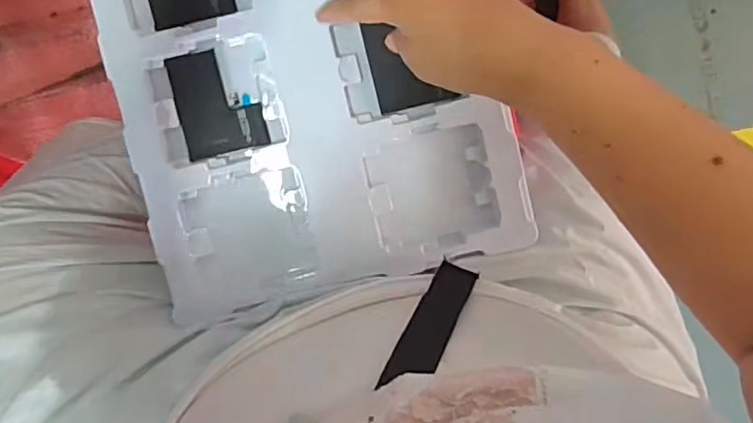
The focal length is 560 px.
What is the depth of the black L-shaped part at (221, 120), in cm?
41.9
